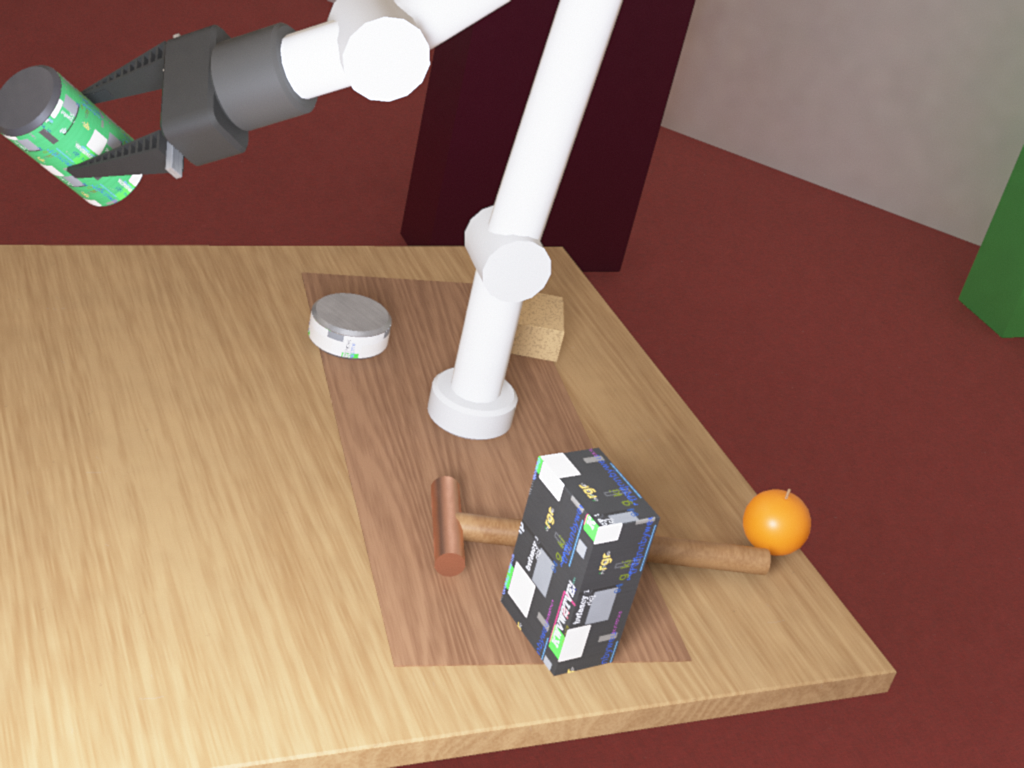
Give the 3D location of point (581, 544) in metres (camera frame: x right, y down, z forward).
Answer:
(0.054, 0.124, 1.139)

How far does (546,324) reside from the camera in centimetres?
160.4

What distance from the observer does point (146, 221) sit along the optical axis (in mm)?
3153

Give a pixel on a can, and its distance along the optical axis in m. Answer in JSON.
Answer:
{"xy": [62, 131], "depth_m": 1.170}

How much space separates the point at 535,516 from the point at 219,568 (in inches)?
10.58

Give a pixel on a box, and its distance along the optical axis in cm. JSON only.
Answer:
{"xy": [578, 559], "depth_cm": 114.5}

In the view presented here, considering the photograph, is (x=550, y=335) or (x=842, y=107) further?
(x=842, y=107)

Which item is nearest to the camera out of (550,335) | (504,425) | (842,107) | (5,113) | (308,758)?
(308,758)

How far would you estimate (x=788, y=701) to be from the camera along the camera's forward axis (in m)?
1.263

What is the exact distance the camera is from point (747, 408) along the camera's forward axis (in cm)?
301.6

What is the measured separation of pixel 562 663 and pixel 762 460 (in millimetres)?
1730

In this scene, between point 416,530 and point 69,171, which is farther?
point 416,530

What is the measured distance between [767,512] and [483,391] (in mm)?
299

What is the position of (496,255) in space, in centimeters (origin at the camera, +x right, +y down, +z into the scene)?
(-1.4, -11.8, 134.9)

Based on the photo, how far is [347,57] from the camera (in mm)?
1092

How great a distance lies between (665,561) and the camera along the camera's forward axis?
134.2cm

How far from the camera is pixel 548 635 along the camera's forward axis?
119.7 centimetres

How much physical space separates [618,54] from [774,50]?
1093mm

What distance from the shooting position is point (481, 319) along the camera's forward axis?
140.6 centimetres
